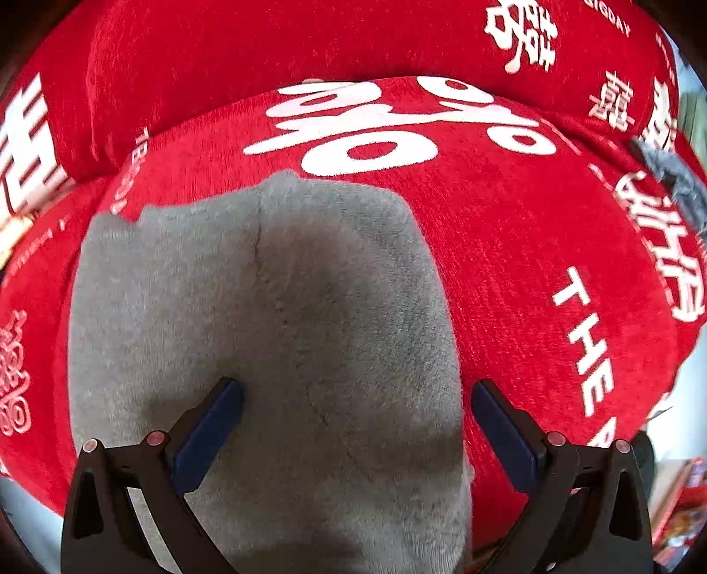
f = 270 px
(1) How far does the camera sit from the red cushion cover seen at [530, 247]? (Use 'null' if it's out of view.)
Solution: 0.169 meters
(2) Farther one, pixel [382, 491] or pixel [260, 115]?
Solution: pixel [260, 115]
(3) how far is it pixel [225, 373] to pixel [217, 98]
Solution: 0.347 meters
